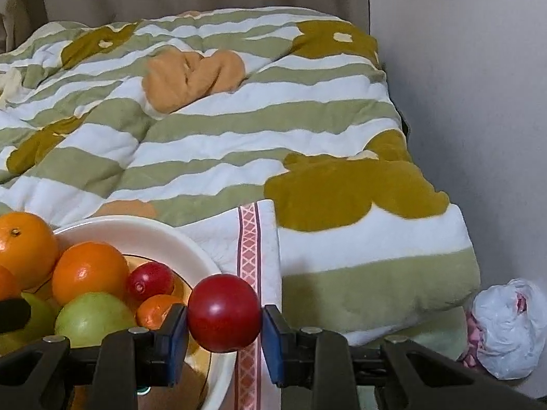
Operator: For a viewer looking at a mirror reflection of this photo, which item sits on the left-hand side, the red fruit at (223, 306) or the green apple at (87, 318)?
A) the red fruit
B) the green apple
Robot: A) the red fruit
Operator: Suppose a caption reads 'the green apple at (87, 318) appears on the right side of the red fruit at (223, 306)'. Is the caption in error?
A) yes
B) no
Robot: A) yes
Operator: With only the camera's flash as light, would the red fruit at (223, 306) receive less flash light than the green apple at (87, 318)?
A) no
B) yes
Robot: A) no
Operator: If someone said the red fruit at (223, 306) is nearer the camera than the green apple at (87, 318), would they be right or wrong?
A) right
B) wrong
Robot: A) right
